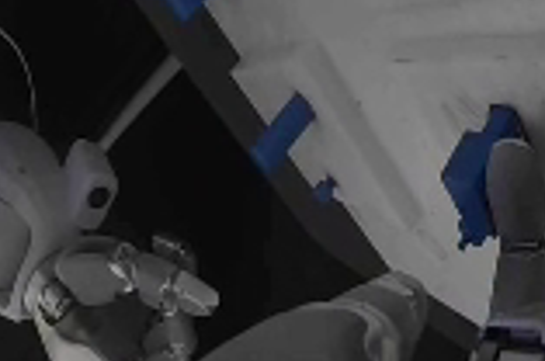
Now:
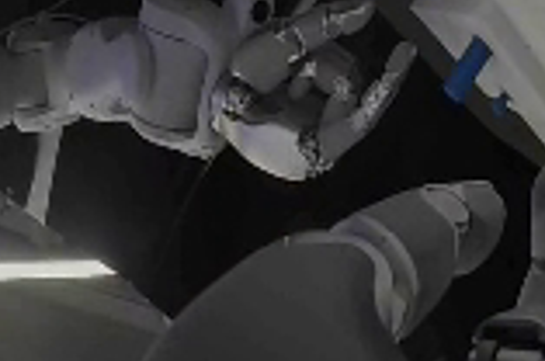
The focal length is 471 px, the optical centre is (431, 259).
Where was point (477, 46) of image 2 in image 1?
[296, 106]
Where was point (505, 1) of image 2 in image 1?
[328, 37]
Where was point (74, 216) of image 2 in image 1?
out of view
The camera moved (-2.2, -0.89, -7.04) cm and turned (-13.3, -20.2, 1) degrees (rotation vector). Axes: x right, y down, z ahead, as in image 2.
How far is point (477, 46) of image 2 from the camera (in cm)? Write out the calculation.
Same point in image 1: (296, 106)
Lens distortion: too large to triangulate
Depth by eye ~ 30.1 cm
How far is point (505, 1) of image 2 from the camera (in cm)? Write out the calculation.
Same point in image 1: (328, 37)
Lens distortion: too large to triangulate
Depth by eye ~ 25.8 cm
